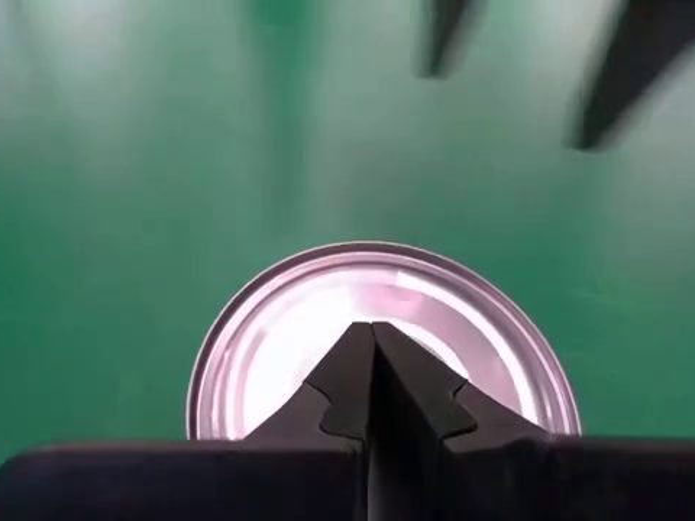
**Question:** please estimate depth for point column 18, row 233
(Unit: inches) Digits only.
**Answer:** 5.4

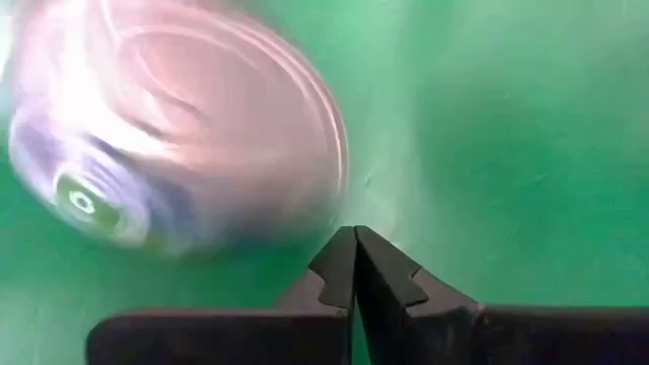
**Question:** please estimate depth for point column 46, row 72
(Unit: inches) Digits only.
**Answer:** 4.9

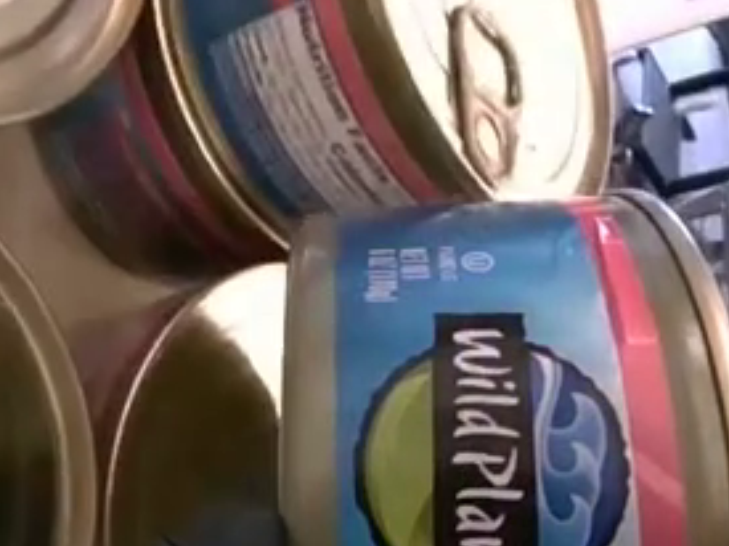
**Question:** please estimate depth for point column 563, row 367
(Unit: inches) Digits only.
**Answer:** 3.2

